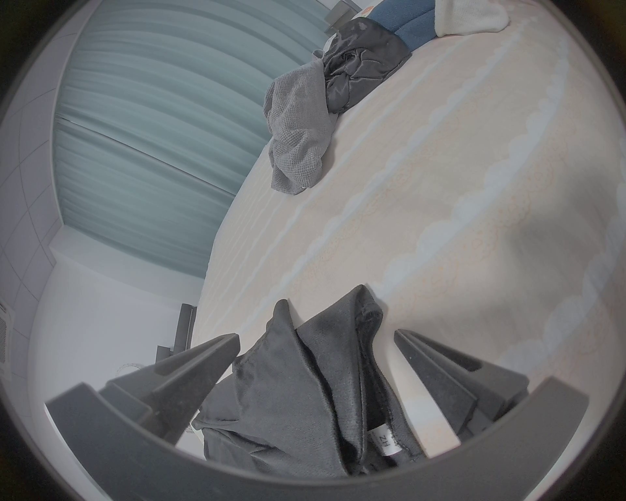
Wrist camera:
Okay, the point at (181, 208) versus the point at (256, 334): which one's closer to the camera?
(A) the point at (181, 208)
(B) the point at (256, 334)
B
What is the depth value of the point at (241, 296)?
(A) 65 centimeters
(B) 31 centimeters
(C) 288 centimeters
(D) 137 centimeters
B
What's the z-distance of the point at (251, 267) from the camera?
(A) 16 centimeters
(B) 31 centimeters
B
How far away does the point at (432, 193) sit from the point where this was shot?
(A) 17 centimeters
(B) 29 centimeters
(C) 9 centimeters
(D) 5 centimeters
C
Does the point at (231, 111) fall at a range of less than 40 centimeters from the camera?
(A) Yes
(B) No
B
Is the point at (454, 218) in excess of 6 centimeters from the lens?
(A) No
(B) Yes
B
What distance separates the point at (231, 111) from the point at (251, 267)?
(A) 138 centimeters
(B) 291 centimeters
A
